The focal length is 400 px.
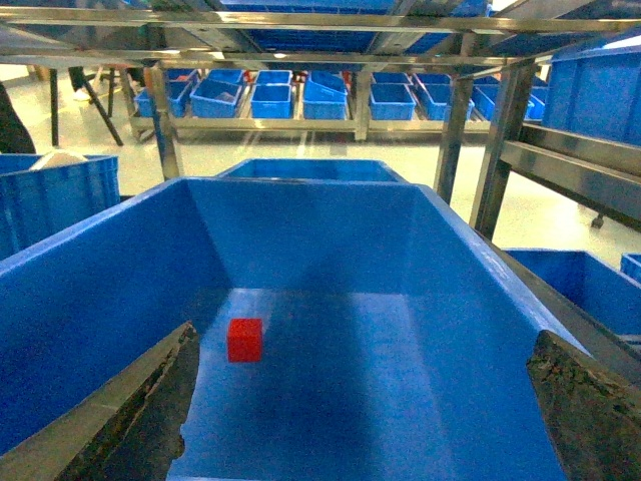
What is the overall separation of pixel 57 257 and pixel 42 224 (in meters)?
0.54

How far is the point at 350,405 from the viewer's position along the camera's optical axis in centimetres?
39.3

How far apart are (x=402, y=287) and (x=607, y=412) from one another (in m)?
0.53

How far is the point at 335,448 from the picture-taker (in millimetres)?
347

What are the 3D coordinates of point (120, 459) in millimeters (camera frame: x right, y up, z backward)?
(-35, -36, -68)

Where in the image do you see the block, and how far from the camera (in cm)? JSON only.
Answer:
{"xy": [244, 341], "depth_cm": 43.5}

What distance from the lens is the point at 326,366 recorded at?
446 millimetres

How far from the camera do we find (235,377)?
0.42m

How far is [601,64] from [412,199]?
1.858 feet

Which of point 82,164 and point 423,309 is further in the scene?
point 82,164

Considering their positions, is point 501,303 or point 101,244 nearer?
point 501,303

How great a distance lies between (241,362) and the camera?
446mm

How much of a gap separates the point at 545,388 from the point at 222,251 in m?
0.54

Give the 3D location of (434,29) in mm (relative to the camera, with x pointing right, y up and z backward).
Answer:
(103, 216, -392)

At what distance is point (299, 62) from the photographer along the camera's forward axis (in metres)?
0.80

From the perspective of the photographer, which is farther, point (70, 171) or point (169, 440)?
point (70, 171)

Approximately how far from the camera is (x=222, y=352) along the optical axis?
1.516ft

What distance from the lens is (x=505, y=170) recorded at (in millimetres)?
923
